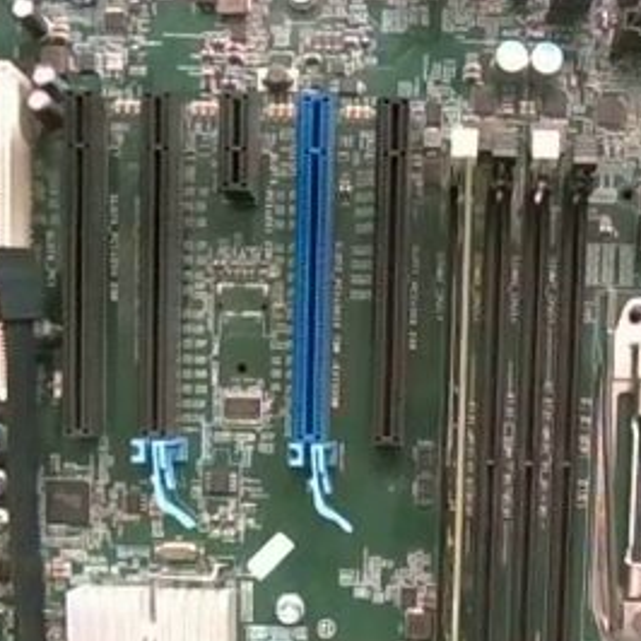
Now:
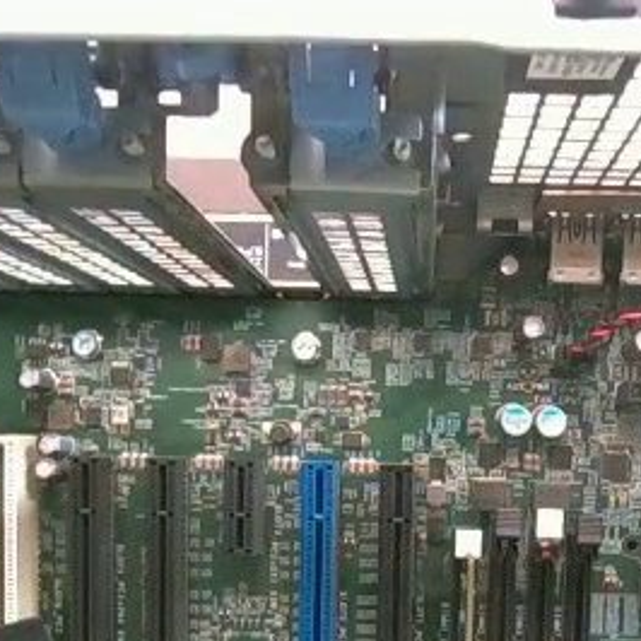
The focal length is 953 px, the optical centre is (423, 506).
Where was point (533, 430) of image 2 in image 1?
[529, 69]
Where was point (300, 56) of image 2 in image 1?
out of view
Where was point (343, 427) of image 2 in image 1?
[339, 74]
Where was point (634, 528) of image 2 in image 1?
[630, 178]
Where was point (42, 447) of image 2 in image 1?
[35, 78]
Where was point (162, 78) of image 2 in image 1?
out of view
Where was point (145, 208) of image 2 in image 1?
out of view
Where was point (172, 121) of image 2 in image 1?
out of view
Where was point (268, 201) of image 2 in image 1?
out of view
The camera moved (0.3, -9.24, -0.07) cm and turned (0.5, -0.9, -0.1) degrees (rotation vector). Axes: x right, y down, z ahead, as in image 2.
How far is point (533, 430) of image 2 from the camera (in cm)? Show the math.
In image 1: (529, 69)
Lens distortion: small
Without the rotation = (529, 69) rotated by (-0.5, 0.9, 0.1) degrees = (544, 78)
Parallax in y = 78 - 430 = -352 px
Pixels from centre = 78 - 506 = -428 px
Depth = (focal length × move down - pixels from centre × move ahead) / parallax = (953 × (-9.24) - (-428) × (-0.07)) / (-352) = (-8805.72 - 29.96) / (-352) = -8835.68 / (-352) = 25.1 cm
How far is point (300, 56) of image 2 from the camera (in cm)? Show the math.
In image 1: out of view, so can't triangulate
Depth ≈ 12.8 cm
